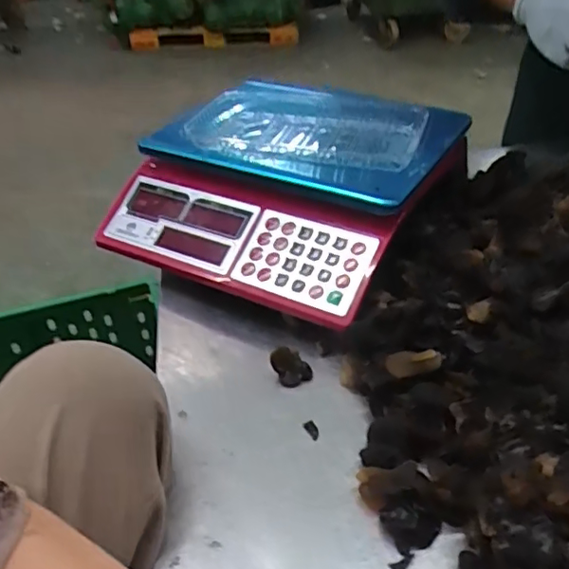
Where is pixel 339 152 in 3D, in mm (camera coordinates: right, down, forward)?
(53, -126, 563)

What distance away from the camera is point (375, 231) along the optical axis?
1.690ft

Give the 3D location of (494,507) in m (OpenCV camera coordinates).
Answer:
(0.122, 0.130, 0.344)

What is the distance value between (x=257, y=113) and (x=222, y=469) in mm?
377

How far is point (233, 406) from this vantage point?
480 mm

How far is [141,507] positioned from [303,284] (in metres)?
0.233

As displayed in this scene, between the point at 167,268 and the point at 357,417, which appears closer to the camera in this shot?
the point at 357,417

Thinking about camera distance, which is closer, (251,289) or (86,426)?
(86,426)

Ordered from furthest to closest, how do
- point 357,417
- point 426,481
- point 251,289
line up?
point 251,289 → point 357,417 → point 426,481

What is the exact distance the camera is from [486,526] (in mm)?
337

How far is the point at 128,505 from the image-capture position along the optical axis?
0.364 m

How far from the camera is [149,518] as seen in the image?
0.371 m

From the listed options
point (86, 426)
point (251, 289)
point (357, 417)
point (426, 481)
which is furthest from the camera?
point (251, 289)

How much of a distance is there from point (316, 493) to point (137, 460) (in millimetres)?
126

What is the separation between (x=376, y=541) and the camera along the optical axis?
1.240 ft

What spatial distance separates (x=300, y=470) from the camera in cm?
42.3

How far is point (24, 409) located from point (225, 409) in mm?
173

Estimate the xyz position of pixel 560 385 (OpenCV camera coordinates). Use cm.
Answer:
(18.2, 6.7, 39.1)

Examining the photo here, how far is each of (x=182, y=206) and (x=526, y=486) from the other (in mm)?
412

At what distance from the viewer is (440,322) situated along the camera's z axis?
46.6cm

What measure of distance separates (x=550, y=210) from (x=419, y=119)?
0.174 meters

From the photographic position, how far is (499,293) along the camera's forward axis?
0.454 m

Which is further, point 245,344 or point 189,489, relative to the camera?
point 245,344
